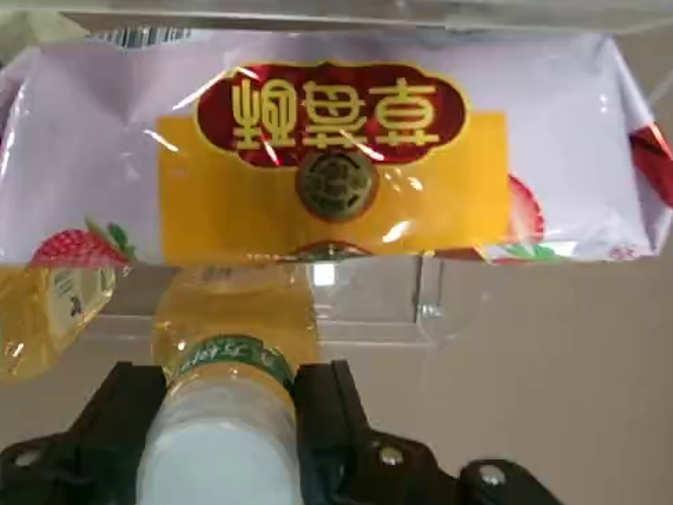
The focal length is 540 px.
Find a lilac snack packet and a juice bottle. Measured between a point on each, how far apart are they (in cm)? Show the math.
Lilac snack packet: at (317, 162), depth ≈ 12.3 cm
Juice bottle: at (227, 425), depth ≈ 10.7 cm
Gap across the image ≈ 5.8 cm
Depth gap = 12.3 − 10.7 = 1.6 cm
Straight-line distance = √(gap across the image² + depth gap²) = √(5.8² + 1.6²) = 6.0 cm
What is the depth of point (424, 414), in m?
0.328
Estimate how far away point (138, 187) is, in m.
0.121
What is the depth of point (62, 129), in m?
0.121
